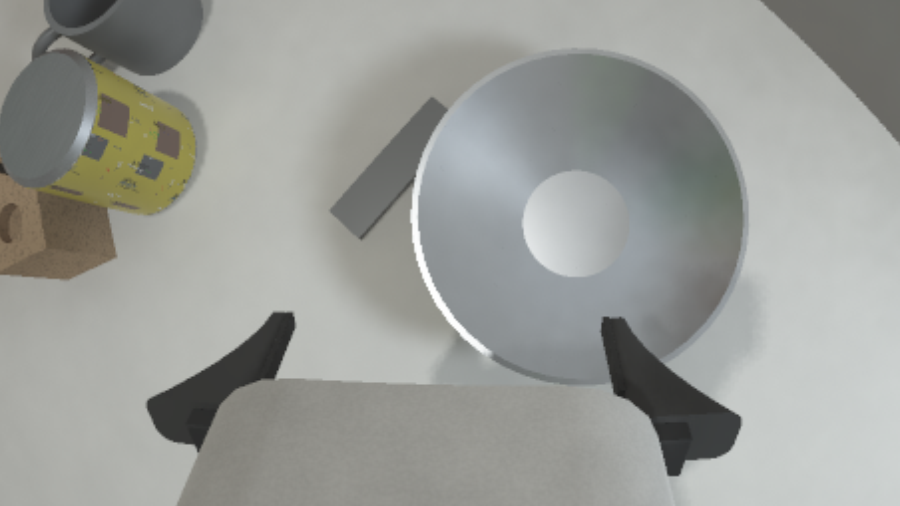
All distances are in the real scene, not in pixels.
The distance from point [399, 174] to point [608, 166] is 0.11 meters.
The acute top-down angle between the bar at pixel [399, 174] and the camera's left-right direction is 48 degrees.
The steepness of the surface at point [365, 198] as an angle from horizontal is 0 degrees.
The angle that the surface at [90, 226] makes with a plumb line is 0 degrees.
